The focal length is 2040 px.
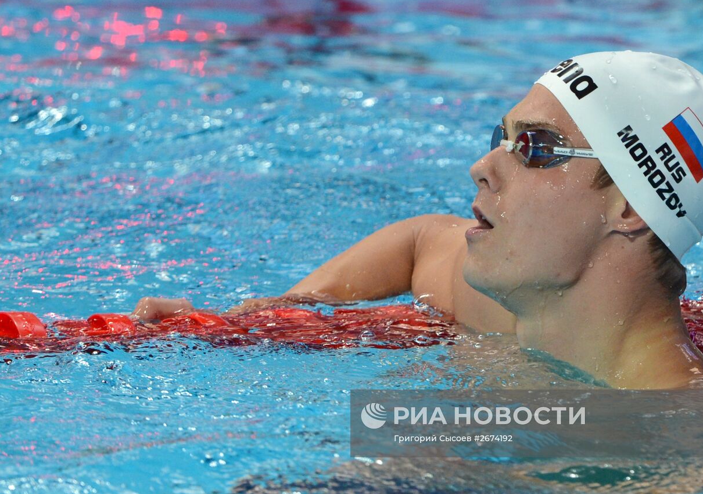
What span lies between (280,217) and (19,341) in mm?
3440

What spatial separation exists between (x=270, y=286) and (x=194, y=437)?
288 cm

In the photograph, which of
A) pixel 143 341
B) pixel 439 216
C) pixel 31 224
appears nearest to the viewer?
pixel 143 341

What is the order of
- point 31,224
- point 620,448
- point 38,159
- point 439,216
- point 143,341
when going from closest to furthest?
point 620,448, point 143,341, point 439,216, point 31,224, point 38,159

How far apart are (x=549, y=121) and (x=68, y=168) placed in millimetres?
5449

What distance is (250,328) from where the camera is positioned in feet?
18.6

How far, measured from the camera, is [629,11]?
1913 cm

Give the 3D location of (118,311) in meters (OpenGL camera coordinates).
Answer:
(-0.77, -0.21, -6.77)

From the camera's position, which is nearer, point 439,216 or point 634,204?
point 634,204

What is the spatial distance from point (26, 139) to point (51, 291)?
12.7 feet

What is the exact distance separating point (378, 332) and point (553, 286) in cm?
99

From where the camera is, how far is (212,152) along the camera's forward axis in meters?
10.4

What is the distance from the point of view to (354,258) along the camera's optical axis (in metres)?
6.73

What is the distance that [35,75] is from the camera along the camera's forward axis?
13296mm

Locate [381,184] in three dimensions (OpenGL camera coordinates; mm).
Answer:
(140, 291, -9530)

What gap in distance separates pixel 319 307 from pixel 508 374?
4.51 ft

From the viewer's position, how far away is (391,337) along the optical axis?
5654 mm

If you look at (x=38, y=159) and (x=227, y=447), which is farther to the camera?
(x=38, y=159)

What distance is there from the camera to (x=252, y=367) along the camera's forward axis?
526 centimetres

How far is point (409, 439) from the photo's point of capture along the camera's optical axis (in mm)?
4409

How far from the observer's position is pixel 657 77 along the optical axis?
4818 millimetres

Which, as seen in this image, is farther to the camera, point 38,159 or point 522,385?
point 38,159

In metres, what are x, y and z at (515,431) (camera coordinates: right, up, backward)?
(0.36, -0.41, -4.53)
